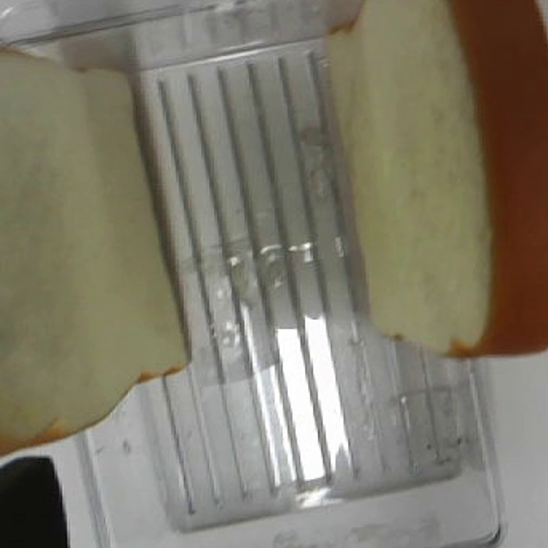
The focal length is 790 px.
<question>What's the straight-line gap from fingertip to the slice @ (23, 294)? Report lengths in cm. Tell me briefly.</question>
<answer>12.1 centimetres away.</answer>
